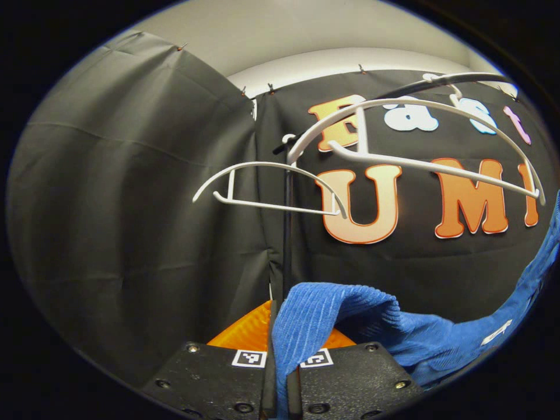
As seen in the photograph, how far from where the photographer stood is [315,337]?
7.4cm

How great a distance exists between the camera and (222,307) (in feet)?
1.872

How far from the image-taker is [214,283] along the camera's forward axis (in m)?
0.579

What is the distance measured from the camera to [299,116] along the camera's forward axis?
0.789 metres

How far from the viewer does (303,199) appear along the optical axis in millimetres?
751

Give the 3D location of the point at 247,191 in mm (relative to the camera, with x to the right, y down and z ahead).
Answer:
(-144, -95, 804)

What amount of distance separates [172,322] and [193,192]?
48.8cm

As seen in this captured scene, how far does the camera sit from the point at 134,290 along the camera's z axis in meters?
0.332

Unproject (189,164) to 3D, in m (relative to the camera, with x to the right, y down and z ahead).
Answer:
(-0.313, -0.178, 0.573)

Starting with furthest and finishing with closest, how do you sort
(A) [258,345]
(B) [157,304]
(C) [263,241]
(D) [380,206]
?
(C) [263,241]
(D) [380,206]
(B) [157,304]
(A) [258,345]

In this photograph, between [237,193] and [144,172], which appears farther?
[237,193]

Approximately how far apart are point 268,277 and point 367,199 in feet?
1.802

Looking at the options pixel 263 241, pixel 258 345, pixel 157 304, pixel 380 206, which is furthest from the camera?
pixel 263 241

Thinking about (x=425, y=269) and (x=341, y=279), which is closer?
(x=425, y=269)

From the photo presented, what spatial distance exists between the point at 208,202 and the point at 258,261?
1.159ft

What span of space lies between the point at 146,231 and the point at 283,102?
0.939 meters

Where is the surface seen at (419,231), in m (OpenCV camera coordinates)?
(0.444, 0.077, 0.472)

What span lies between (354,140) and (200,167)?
0.592 m

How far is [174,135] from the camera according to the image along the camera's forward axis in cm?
51.5

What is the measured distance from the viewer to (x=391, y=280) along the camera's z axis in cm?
50.5

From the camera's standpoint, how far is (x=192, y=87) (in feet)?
1.842

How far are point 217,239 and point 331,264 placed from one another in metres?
0.431

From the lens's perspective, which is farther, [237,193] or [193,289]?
[237,193]
